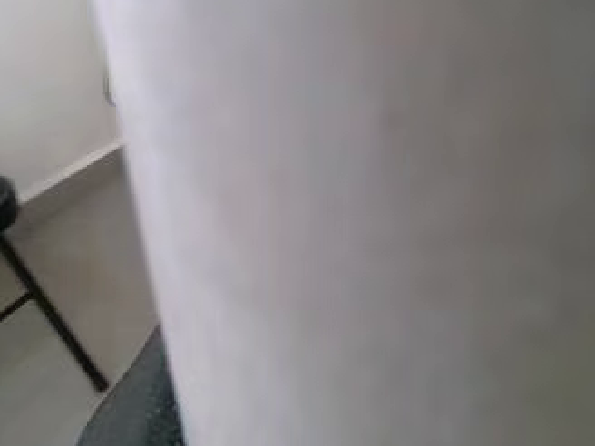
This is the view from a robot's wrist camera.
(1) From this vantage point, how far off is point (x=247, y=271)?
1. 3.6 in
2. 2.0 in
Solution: 2
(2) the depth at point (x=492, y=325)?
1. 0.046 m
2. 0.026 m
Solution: 1
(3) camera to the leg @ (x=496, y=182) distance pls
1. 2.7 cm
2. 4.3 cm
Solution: 2
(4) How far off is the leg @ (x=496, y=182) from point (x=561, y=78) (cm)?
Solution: 0.7 cm
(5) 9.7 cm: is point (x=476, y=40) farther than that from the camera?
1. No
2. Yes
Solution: 1
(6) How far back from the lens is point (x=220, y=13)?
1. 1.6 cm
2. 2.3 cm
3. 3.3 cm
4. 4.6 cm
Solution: 4
